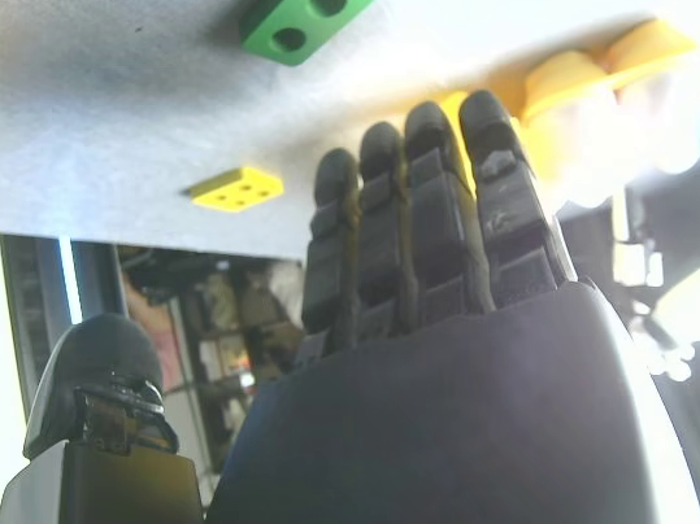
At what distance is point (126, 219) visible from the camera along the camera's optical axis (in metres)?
0.285

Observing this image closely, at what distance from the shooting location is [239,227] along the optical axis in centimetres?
35.1

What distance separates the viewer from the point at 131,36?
145 mm

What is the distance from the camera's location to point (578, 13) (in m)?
0.190

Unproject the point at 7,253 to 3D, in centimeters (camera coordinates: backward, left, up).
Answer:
(-43.9, 34.1, 0.8)

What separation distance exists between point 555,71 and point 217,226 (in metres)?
0.249

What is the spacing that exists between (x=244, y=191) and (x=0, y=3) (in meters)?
0.155

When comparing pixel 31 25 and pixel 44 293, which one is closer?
pixel 31 25

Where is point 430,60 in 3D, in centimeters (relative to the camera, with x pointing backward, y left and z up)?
(-19.8, -3.7, 9.3)

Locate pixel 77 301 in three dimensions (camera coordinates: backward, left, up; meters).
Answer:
(-0.441, 0.272, -0.040)

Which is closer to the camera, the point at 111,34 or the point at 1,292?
the point at 111,34

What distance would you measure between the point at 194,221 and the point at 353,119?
0.487 feet

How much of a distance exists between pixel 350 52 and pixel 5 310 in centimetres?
44.9

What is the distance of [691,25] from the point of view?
0.221 m

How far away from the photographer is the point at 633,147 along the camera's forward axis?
0.701 ft

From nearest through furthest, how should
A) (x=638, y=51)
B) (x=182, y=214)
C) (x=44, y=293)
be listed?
(x=638, y=51) → (x=182, y=214) → (x=44, y=293)

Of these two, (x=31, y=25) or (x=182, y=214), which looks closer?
(x=31, y=25)

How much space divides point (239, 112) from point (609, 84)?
7.01 inches

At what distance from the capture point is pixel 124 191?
0.247 meters

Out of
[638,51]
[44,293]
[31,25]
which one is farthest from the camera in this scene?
[44,293]

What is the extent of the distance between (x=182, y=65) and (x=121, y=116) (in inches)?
1.58

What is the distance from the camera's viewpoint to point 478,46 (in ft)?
0.642

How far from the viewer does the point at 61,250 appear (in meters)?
0.447
